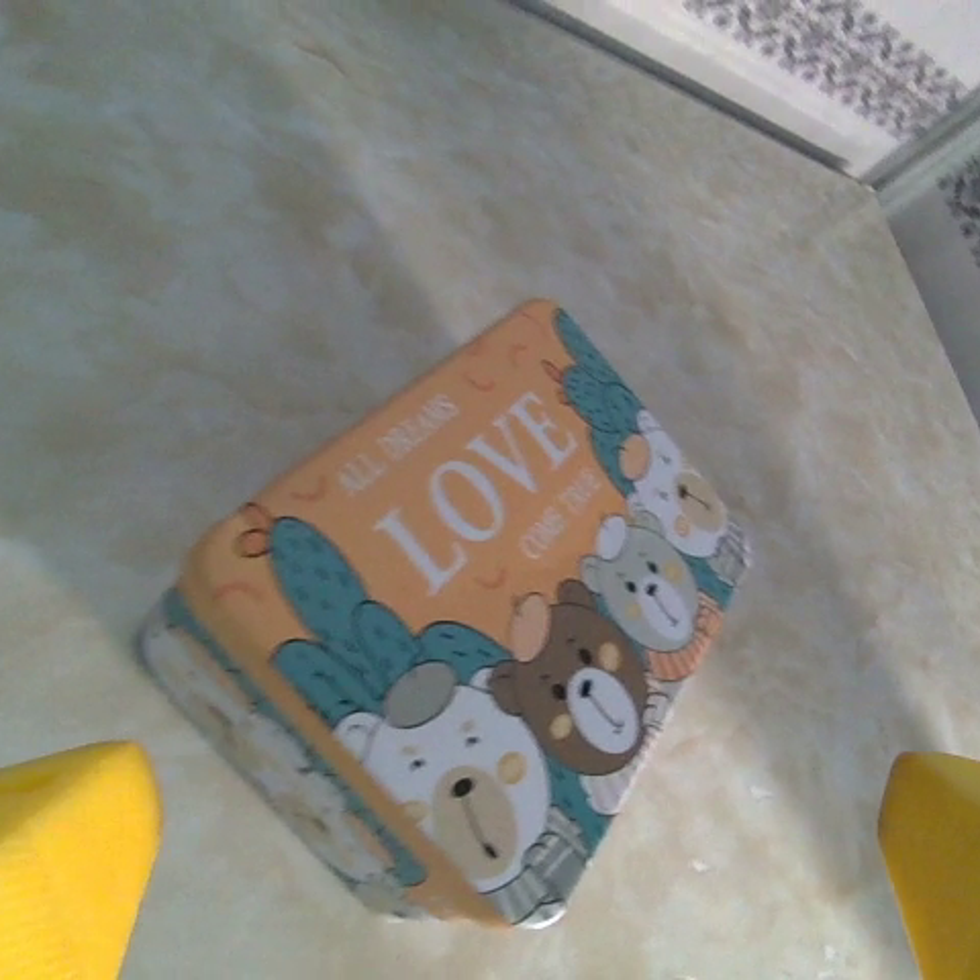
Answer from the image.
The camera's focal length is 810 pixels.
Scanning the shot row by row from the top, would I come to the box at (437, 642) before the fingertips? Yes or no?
Yes.
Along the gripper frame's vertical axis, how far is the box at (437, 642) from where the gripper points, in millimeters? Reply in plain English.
You'd move 54 mm down.
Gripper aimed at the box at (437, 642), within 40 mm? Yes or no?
no
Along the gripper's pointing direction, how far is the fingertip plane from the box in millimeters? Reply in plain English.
102 mm in the pointing direction.
